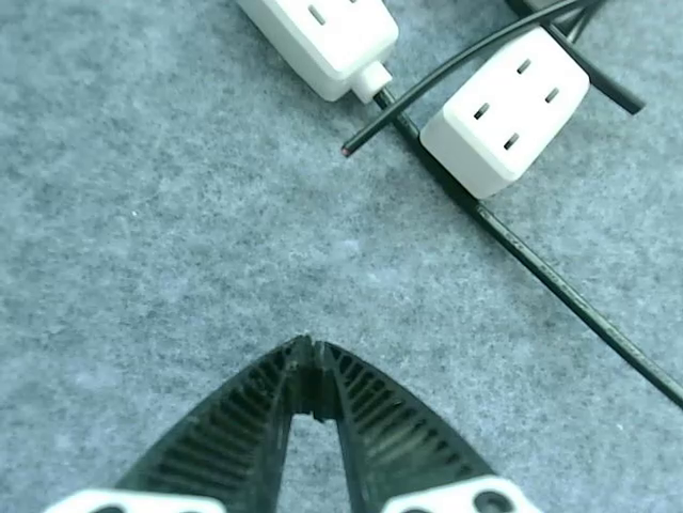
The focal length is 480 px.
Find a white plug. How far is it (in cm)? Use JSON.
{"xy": [510, 109], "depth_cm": 14.1}
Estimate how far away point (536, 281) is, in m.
0.154
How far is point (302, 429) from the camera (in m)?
0.139
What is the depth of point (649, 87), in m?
0.168
